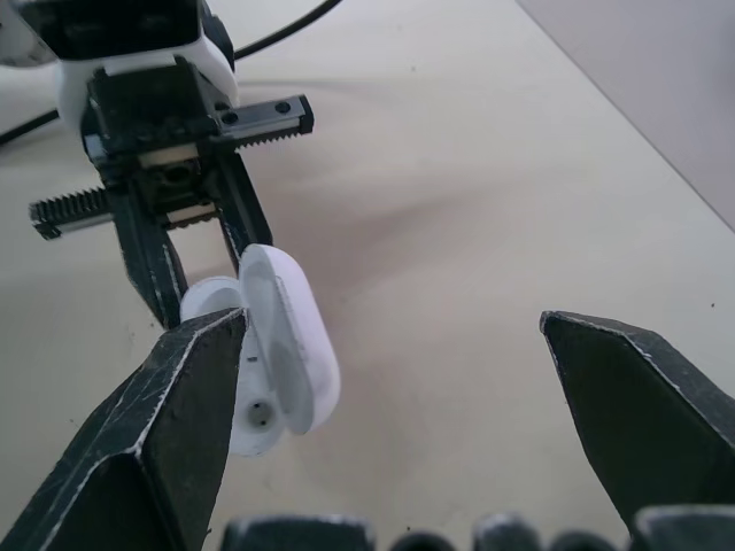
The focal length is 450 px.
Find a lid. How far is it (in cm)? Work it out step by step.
Position in the image: (296, 350)
Endpoints: (258, 244), (322, 422)
Size in the image = √((322 − 258)² + (422 − 244)²) = 189 px
Actual size ≈ 4.7 cm
Depth = focal length × actual size / size in the image = 450 × 4.7 / 189 = 11.2 cm
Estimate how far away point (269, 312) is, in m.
0.114
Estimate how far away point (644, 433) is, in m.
0.071
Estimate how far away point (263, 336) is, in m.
0.117
